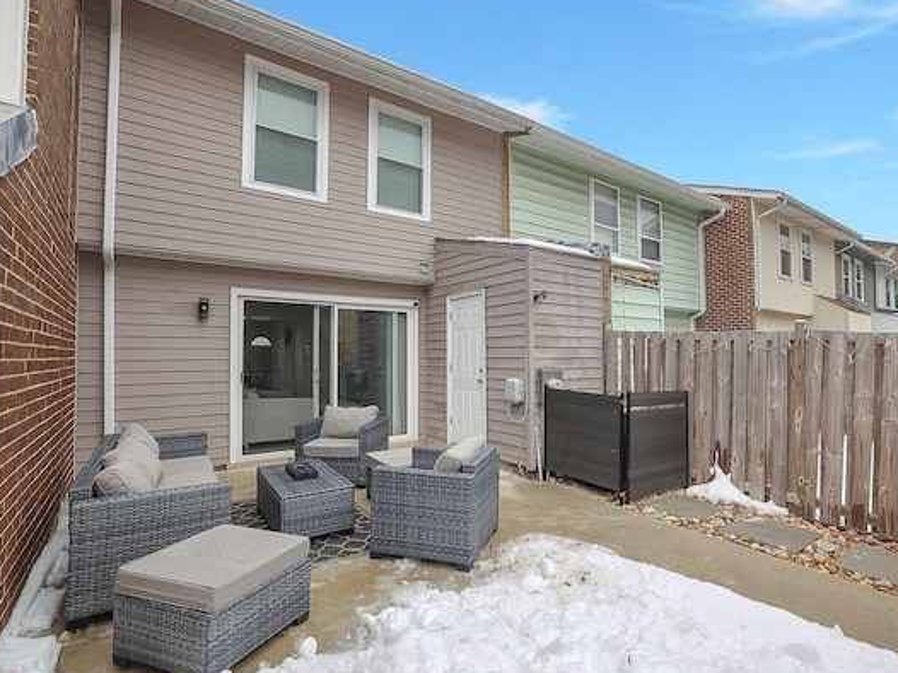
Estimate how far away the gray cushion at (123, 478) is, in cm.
288.5
